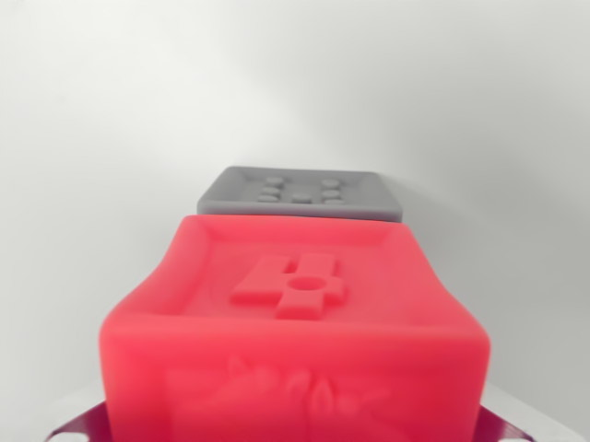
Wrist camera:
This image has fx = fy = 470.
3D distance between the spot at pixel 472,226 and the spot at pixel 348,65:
3.0 in
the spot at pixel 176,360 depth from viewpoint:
2.8 in
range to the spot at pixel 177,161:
6.8 in
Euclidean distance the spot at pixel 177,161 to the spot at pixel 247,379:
4.6 in
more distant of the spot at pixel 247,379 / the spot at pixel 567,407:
The spot at pixel 567,407
